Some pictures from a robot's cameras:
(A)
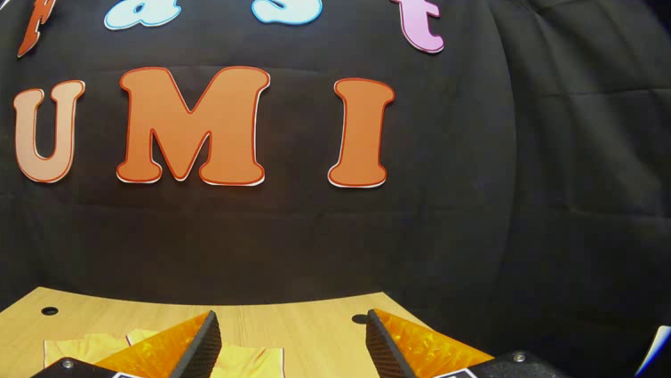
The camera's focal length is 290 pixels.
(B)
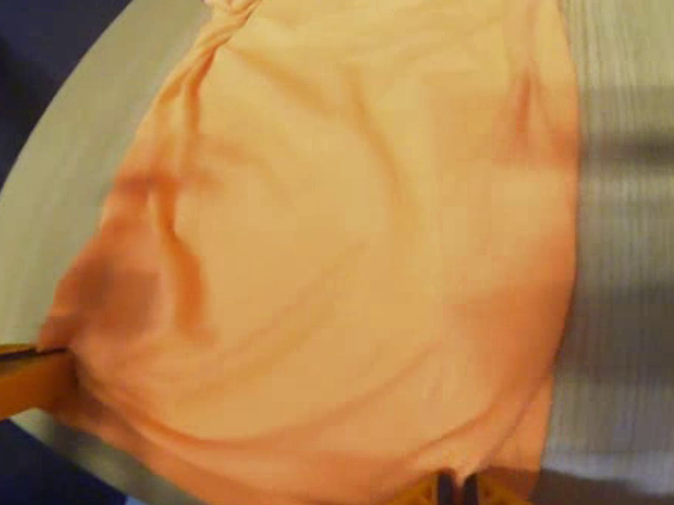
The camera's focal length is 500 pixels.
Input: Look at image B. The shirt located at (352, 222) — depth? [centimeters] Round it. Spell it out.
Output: Twenty centimetres
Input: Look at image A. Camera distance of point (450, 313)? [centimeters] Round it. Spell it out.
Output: Eighty-two centimetres
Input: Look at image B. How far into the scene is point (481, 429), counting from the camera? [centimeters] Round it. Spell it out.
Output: Fourteen centimetres
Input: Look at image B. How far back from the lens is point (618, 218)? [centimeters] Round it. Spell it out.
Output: Fifteen centimetres
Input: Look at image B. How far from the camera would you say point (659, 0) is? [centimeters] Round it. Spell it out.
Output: Eighteen centimetres
